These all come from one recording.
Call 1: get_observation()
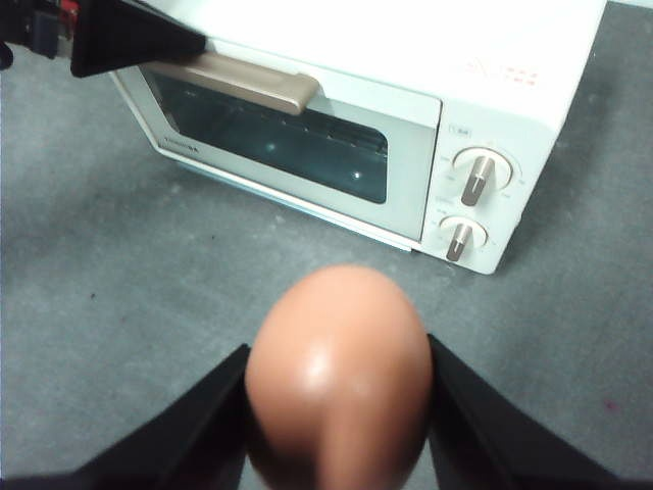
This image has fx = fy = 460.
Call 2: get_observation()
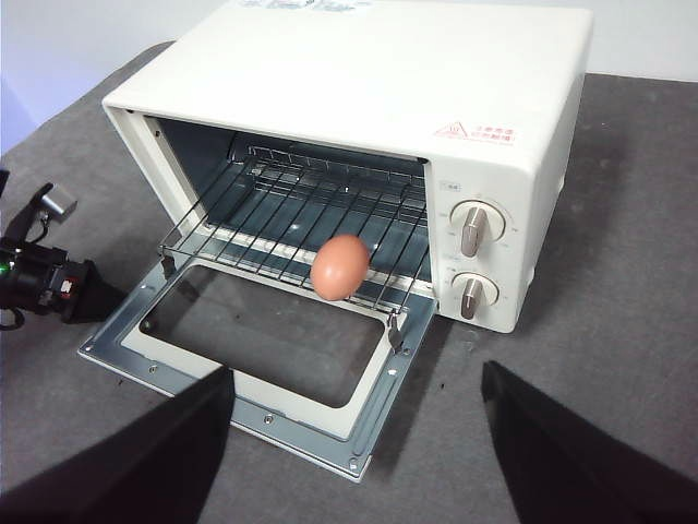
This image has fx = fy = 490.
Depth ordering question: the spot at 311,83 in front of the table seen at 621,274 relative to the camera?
yes
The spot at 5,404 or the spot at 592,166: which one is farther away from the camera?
the spot at 592,166
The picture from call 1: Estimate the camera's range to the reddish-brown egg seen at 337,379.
82 mm
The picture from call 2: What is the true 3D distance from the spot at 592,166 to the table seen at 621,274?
160 mm
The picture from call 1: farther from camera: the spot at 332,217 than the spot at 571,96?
yes
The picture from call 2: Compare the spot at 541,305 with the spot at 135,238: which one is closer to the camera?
the spot at 541,305
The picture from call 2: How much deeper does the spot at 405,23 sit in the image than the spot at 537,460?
332 mm
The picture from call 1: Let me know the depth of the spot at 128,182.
506 mm
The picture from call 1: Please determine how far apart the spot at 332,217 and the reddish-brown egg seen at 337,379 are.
353 mm
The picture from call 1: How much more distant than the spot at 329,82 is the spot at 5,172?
236 mm
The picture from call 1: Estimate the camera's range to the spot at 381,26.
290 mm
